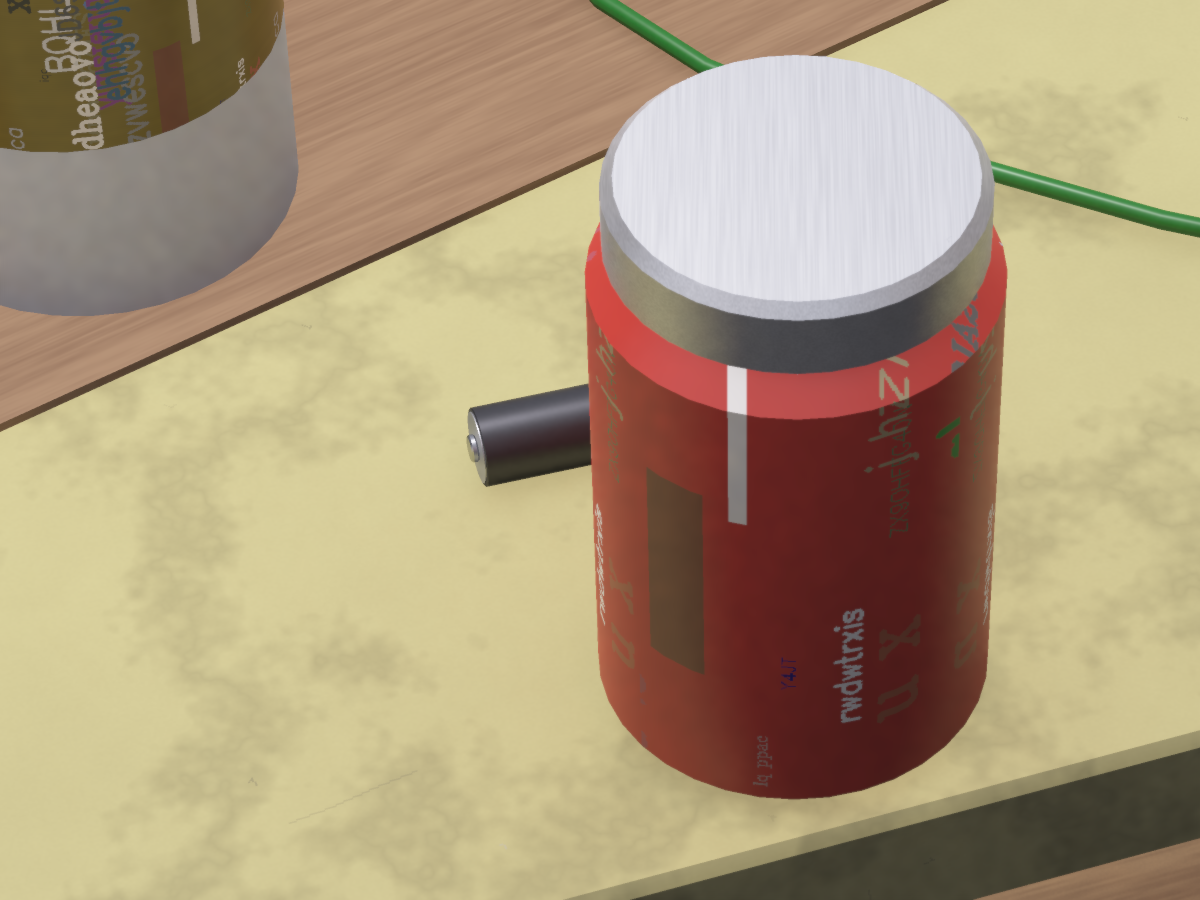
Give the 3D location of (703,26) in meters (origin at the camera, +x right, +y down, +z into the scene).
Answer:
(0.020, -0.083, 0.914)

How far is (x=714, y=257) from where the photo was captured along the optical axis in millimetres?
702

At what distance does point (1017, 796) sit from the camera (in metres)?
0.778

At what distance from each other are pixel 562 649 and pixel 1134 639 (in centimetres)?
9.8

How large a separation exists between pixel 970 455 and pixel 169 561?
0.160 metres

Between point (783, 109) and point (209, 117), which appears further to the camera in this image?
point (209, 117)

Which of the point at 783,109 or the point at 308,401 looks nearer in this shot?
the point at 783,109

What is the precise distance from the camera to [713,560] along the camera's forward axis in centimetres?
73.2

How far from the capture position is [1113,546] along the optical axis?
0.815 metres

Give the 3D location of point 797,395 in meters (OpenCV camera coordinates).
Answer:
(0.030, -0.008, 0.706)

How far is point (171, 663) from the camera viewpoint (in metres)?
0.801

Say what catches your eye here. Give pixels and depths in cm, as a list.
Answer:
- jar (794, 424): 70.7 cm

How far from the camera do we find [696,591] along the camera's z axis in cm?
73.9

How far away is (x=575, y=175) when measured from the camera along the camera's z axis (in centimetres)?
88.7

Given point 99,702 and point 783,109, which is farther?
point 99,702

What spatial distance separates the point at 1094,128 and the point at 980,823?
17.0 cm

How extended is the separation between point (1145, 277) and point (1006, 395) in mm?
41

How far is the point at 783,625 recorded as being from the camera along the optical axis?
2.423 feet
